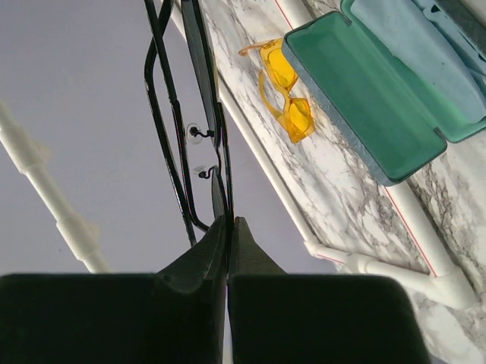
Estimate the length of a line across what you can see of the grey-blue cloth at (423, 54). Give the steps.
Physical size ≈ 3.4 cm
Edge pixels: (410, 68), (442, 36)
Size in pixels = √((442 − 410)² + (68 − 36)²) = 45 px
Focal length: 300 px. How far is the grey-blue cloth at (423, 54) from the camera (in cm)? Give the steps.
Depth = focal length × physical size / size in pixels = 300 × 3.4 / 45 = 22.7 cm
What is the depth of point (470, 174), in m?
0.267
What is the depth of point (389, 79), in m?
0.261
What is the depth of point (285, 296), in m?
0.032
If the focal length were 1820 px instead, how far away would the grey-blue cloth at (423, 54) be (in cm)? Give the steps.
Depth = focal length × physical size / size in pixels = 1820 × 3.4 / 45 = 137.5 cm
